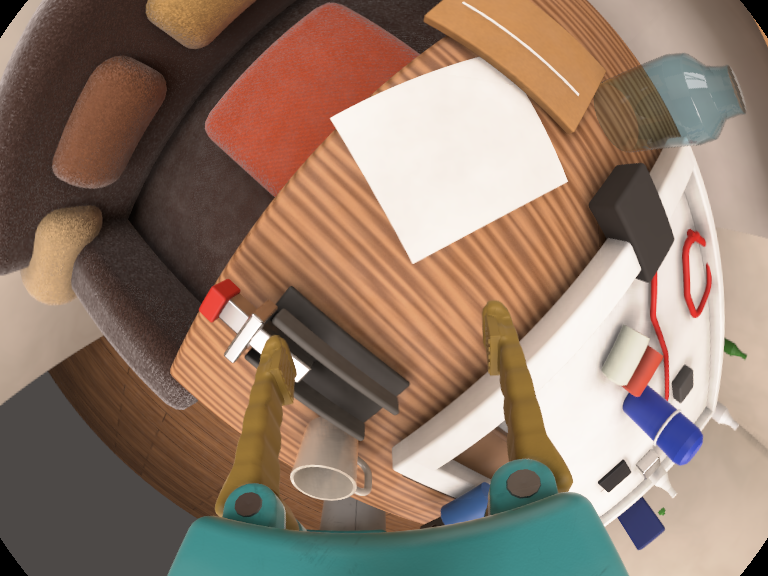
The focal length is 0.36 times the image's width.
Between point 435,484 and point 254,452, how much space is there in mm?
341

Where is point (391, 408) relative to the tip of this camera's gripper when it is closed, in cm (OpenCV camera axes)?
(0.7, 9.0, 9.3)

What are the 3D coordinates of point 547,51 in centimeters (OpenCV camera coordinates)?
(20.0, -28.9, 20.6)

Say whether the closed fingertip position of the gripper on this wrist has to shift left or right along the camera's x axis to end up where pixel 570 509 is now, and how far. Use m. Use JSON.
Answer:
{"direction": "right", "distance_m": 0.037}

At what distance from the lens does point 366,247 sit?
0.936ft

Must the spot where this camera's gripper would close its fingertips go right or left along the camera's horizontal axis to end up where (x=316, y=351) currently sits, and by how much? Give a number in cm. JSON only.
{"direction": "left", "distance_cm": 6.4}

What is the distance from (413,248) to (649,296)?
0.396 metres

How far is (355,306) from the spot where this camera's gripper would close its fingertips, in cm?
13.3

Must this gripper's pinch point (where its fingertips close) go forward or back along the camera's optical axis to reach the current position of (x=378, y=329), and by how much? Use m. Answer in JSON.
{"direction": "forward", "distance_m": 0.137}

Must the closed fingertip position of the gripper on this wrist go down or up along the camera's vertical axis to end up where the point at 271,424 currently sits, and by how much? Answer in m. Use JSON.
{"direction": "down", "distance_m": 0.026}

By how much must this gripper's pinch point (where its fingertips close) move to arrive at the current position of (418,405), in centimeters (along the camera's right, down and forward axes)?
(4.5, 12.1, 16.8)

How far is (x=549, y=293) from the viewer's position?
30.4cm

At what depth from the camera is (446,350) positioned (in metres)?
0.320

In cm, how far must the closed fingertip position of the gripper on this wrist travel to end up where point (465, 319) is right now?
16.5

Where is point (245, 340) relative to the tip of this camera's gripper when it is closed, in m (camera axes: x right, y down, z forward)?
(-0.124, 0.013, 0.049)

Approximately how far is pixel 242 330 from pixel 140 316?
492 millimetres

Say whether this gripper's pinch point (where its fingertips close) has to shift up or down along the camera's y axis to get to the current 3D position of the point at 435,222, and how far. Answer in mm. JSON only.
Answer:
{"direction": "up", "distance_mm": 102}

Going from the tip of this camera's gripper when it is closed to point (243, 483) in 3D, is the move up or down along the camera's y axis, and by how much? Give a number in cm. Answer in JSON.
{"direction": "down", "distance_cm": 3.0}

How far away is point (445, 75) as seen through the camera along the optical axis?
0.765ft

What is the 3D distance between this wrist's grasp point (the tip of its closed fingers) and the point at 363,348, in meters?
0.132
